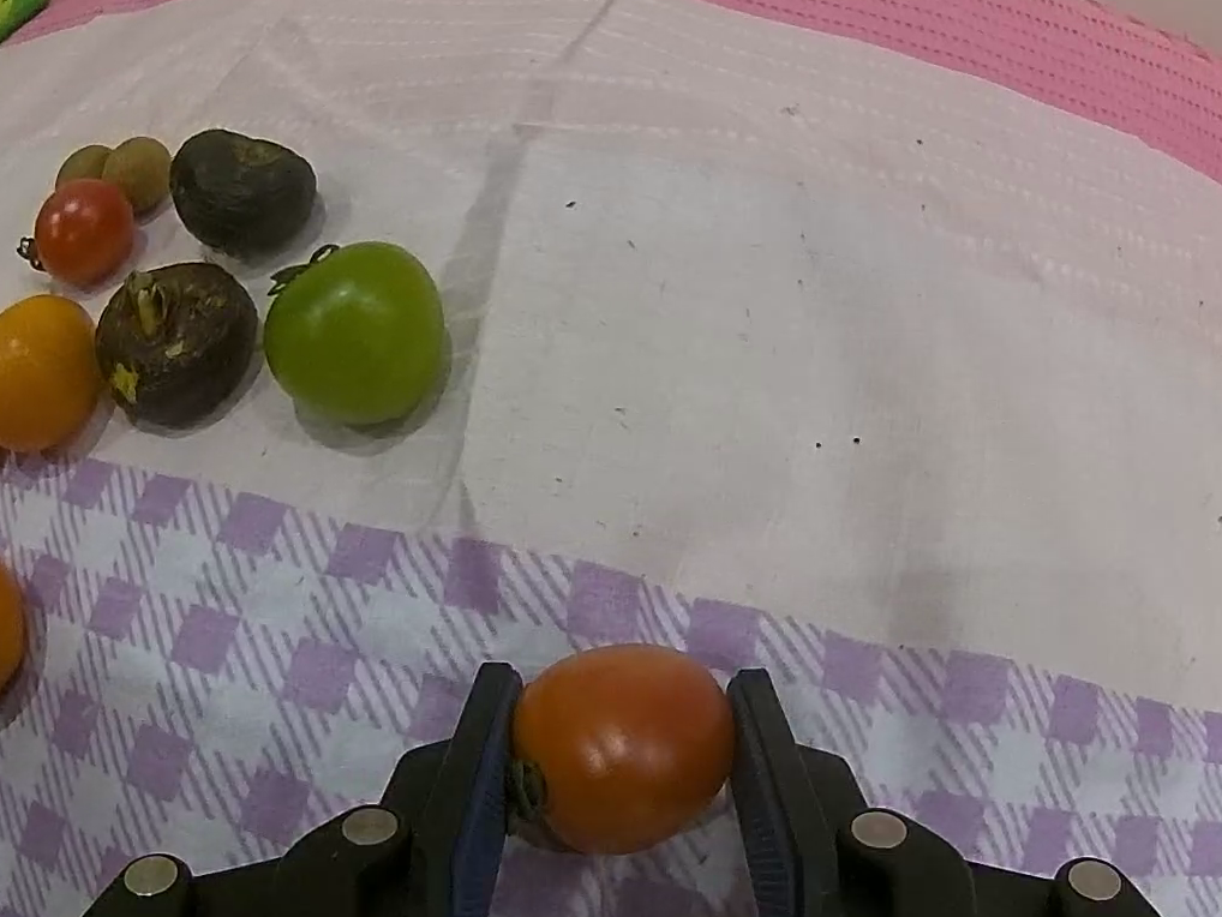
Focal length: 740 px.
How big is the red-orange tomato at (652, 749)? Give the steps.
Real size ≈ 3.2 cm
Edges: (514, 749), (732, 749)
Apparent size = 732 − 514 = 218 px
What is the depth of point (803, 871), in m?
0.074
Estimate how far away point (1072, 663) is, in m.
0.131
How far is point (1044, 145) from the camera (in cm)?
22.0
